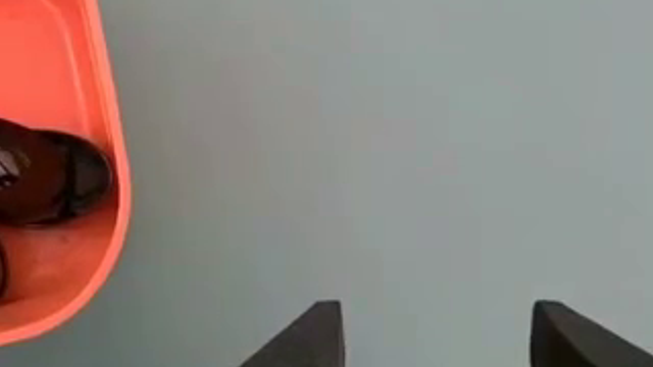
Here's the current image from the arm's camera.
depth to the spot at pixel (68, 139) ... 229 millimetres
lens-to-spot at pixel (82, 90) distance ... 246 millimetres
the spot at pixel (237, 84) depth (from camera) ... 262 millimetres
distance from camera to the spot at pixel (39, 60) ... 246 millimetres
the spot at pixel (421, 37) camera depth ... 276 millimetres
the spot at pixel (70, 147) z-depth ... 227 millimetres
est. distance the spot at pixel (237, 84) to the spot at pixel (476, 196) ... 103 millimetres
